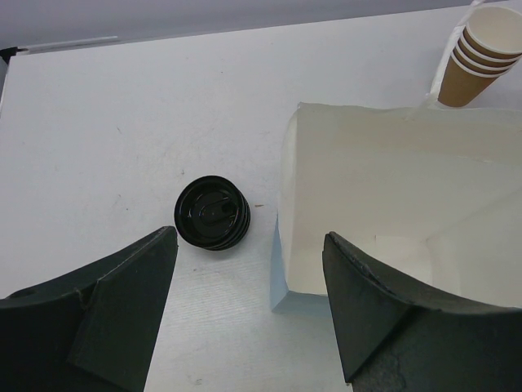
Relative to the jaws, the side-to-side position of the lid @ (210, 211) is 6 cm to the left.
The along-axis distance from the fingertips to the lid @ (210, 211) works out to 16 cm.
